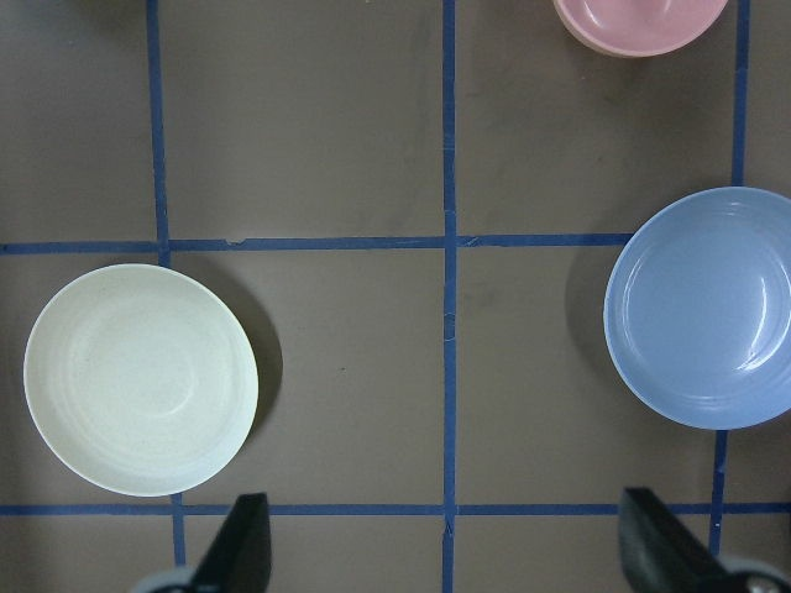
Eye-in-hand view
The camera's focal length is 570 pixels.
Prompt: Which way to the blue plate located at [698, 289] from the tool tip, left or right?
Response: right

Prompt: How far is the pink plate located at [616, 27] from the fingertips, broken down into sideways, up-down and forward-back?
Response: 16.0 cm to the right / 23.7 cm up / 32.3 cm forward

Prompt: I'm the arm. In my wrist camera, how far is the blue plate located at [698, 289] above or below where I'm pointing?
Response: 2.7 cm up

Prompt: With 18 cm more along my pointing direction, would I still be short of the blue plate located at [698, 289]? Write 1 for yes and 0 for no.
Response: 1

